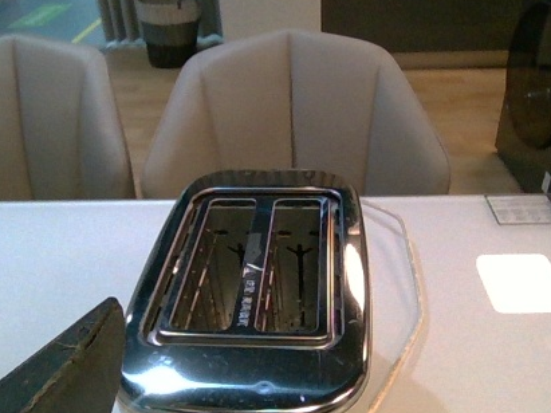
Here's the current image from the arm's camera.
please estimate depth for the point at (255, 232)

I'd estimate 0.408 m.

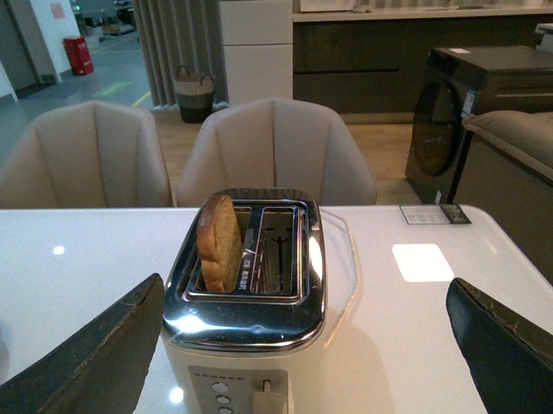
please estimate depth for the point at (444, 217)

I'd estimate 0.740 m.

